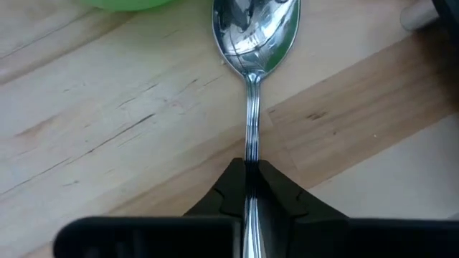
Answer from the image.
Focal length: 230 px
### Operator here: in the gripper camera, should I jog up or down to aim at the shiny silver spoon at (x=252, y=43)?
Head up to aim at the shiny silver spoon at (x=252, y=43).

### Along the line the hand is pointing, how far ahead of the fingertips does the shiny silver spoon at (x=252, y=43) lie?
I'd say 18mm.

